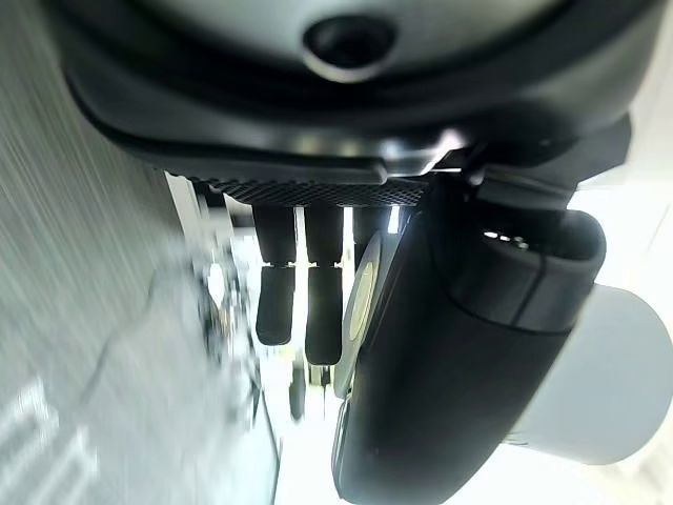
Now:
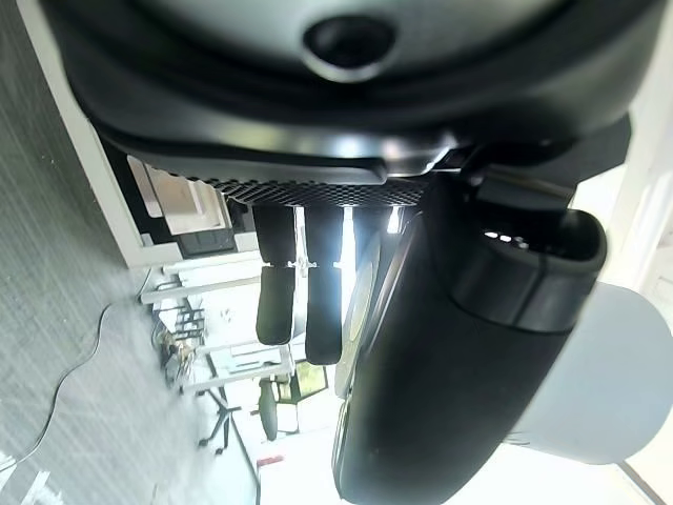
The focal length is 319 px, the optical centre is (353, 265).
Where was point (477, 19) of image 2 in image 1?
on the gripper
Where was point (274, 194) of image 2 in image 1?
on the gripper
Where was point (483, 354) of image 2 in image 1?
on the gripper
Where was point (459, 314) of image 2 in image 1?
on the gripper
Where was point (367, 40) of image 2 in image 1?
on the gripper
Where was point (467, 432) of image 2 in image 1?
on the gripper
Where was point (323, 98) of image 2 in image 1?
on the gripper
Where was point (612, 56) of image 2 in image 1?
on the gripper
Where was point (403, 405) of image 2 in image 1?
on the gripper
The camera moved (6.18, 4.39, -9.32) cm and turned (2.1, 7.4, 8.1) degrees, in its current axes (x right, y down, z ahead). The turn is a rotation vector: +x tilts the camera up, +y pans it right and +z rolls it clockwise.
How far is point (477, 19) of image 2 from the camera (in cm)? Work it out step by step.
Same point in image 1: it moves with the camera, so can't triangulate
Estimated depth ≈ 4.4 cm
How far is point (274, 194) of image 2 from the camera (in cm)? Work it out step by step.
Same point in image 1: it moves with the camera, so can't triangulate
Estimated depth ≈ 9.5 cm
